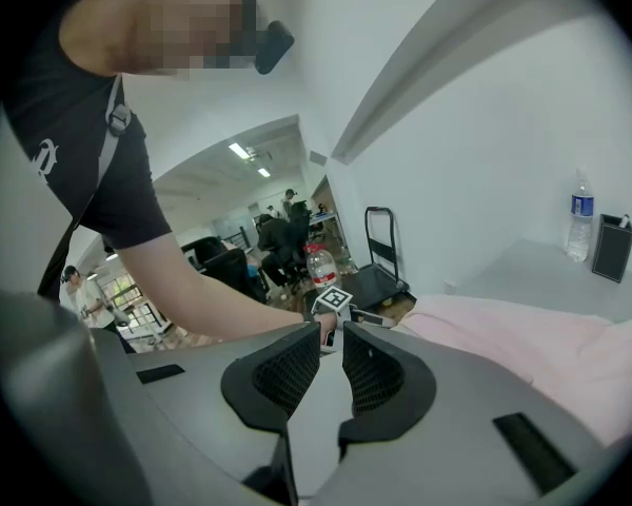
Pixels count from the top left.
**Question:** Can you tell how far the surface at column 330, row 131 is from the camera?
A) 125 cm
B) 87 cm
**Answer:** A

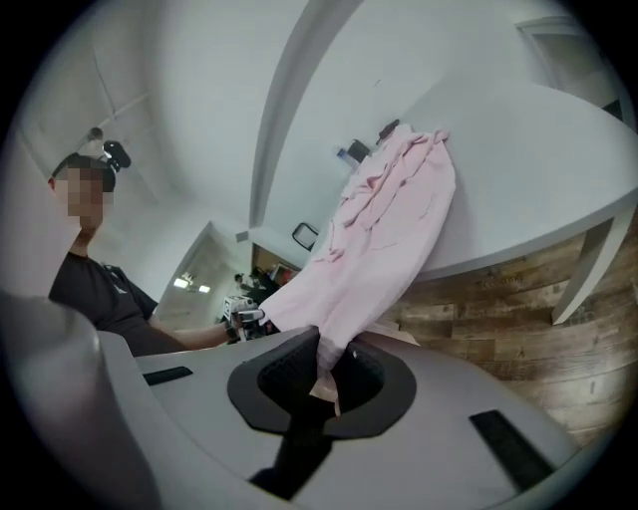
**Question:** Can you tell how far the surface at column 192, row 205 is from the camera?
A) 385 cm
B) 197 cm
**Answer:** B

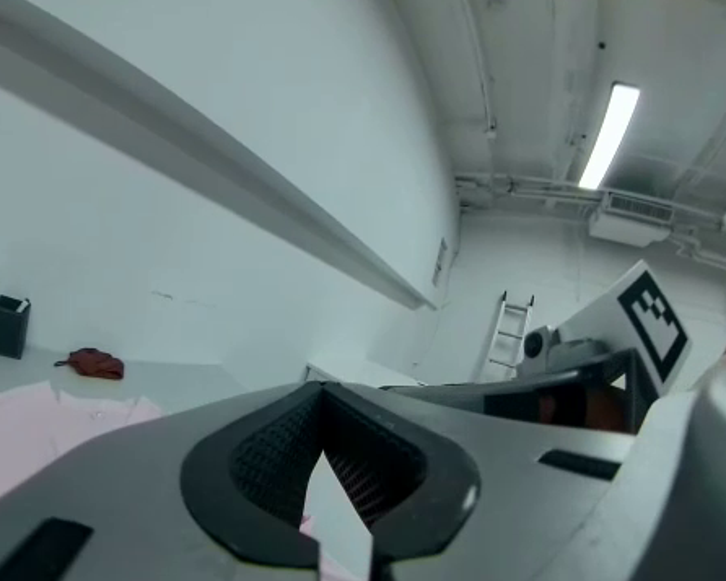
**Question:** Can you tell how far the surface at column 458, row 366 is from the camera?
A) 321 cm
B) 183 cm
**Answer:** A

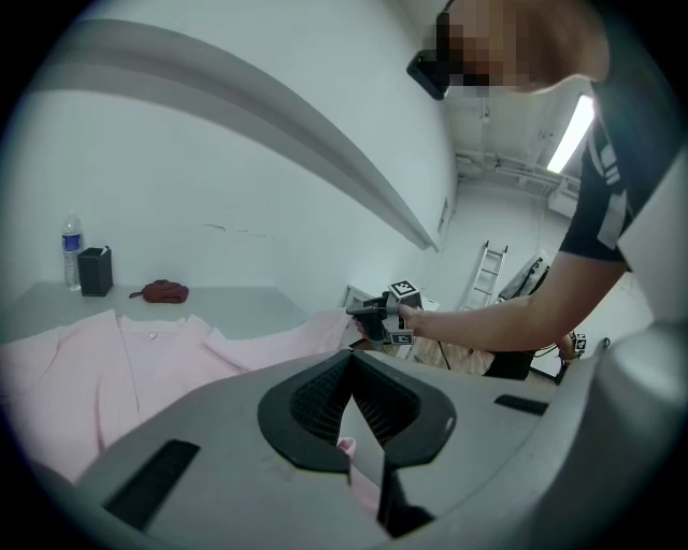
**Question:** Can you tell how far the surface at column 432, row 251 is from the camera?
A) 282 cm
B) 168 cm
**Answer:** A

